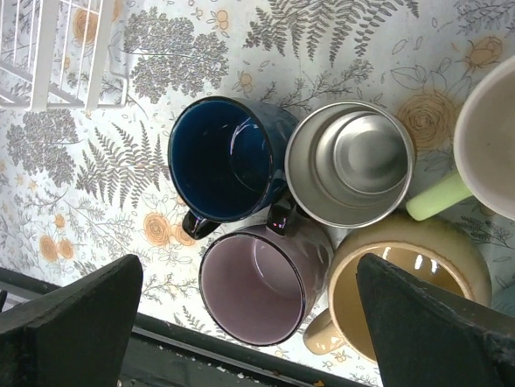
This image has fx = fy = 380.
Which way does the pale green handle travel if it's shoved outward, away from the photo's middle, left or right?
right
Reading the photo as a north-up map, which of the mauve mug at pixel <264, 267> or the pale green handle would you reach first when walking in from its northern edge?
the pale green handle
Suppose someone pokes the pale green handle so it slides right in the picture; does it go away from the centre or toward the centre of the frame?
away from the centre
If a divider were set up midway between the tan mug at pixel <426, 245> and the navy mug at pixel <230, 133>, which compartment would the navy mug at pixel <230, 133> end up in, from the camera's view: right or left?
left
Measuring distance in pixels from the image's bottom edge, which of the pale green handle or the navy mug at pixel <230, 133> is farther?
the navy mug
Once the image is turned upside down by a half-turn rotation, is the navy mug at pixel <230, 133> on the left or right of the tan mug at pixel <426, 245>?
right
